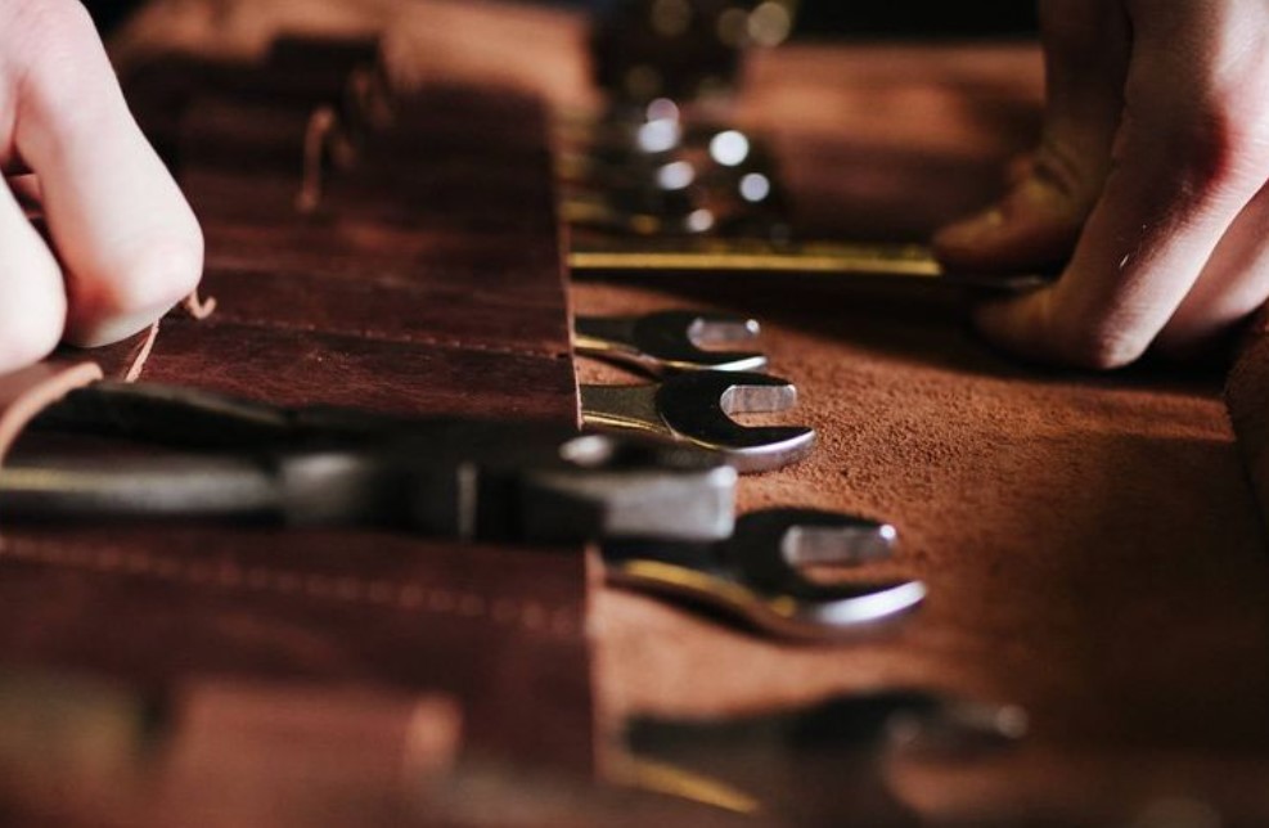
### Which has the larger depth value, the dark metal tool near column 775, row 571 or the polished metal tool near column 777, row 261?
the polished metal tool

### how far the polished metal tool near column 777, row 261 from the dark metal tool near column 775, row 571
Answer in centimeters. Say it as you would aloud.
fifteen centimetres

